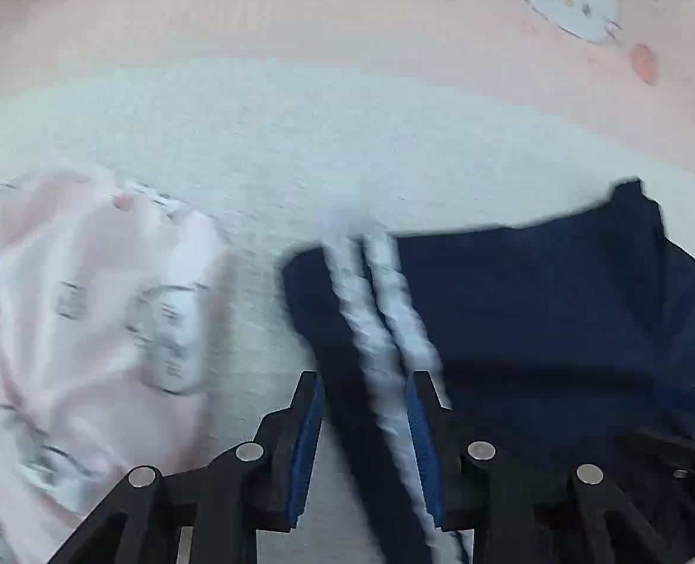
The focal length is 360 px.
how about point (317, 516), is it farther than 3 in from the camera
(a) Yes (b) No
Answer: a
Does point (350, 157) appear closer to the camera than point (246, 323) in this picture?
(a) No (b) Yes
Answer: a
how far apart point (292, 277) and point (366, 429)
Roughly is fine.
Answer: 2 in.
